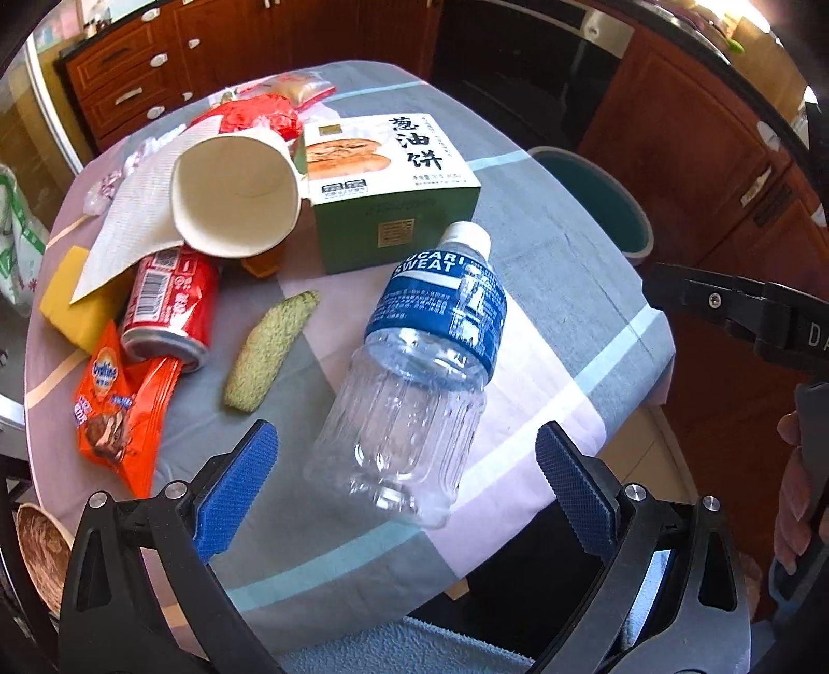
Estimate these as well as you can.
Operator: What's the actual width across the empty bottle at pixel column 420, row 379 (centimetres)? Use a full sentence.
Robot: The empty bottle at pixel column 420, row 379 is approximately 5.6 cm in width.
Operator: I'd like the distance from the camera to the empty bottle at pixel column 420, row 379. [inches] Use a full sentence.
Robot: The camera sees the empty bottle at pixel column 420, row 379 at a depth of 4.7 in.
